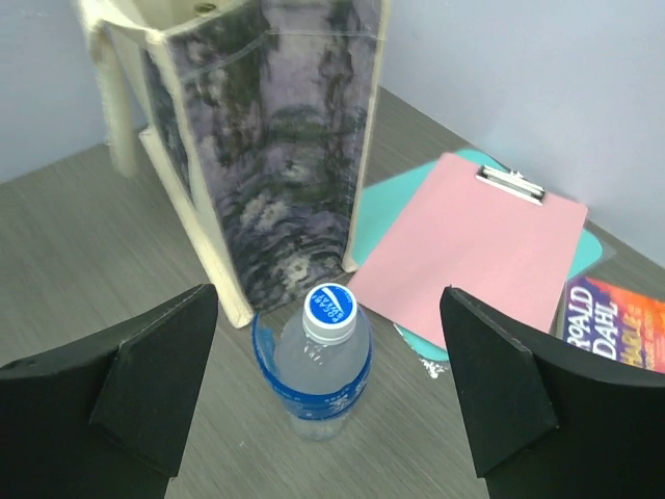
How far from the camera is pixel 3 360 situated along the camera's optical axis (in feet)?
1.303

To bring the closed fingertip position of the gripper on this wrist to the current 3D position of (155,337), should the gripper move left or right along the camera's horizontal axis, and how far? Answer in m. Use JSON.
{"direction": "left", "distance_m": 0.041}

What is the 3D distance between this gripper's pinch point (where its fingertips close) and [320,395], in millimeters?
123

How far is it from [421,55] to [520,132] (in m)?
0.196

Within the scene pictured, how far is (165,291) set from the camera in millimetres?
454

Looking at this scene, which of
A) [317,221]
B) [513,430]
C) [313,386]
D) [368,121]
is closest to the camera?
[513,430]

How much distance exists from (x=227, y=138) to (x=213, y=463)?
10.98 inches

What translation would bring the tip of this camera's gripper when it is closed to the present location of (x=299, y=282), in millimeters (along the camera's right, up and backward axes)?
(-36, -19, -310)

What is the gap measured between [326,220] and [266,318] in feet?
0.416

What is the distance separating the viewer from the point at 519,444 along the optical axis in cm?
8.7

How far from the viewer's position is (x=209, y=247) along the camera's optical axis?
0.481 m

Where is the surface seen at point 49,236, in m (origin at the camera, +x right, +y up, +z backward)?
(-0.345, 0.015, -0.487)

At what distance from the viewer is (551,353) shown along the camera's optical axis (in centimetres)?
8.5

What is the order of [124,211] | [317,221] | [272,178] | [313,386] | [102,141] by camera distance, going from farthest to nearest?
[102,141] > [124,211] > [317,221] > [272,178] > [313,386]

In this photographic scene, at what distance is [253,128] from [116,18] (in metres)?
0.099

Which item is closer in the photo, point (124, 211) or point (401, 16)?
point (124, 211)

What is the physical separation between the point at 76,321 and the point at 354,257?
1.029 feet

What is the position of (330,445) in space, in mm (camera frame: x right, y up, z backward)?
(-3, -181, -372)

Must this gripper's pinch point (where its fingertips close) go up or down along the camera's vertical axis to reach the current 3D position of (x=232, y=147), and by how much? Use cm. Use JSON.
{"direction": "up", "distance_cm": 8.8}

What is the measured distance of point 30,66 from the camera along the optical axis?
19.44 inches

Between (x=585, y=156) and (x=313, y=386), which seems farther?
(x=585, y=156)

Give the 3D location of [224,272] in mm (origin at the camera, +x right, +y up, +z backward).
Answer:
(-123, -27, -460)

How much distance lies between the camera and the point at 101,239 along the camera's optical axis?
0.490 meters

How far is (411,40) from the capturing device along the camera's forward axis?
2.065 feet

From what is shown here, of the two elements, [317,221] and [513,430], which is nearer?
[513,430]

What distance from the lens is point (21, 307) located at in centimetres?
43.2

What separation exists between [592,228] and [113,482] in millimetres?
620
